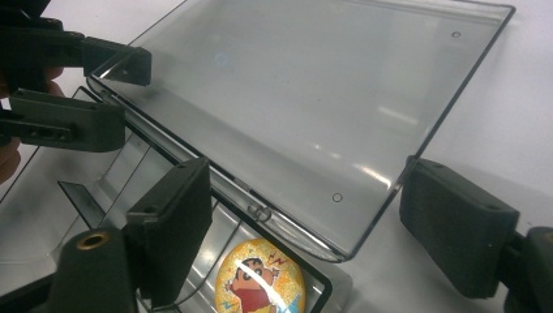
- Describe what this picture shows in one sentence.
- Black gripper fingers surround an open plastic case with a clear lid, and a round yellow cartoon badge lies inside it.
- Which of the two, the point at (x=352, y=127) or the point at (x=193, y=140), is further from the camera?
- The point at (x=193, y=140) lies farther out.
- What's the distance from my viewpoint to the cartoon badge at (x=258, y=282)?
- 4.7 inches, roughly.
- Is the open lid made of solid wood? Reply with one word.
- No
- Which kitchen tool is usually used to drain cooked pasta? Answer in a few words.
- A colander
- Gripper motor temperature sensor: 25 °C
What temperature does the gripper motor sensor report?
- 25 °C
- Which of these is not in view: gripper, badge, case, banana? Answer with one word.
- Banana
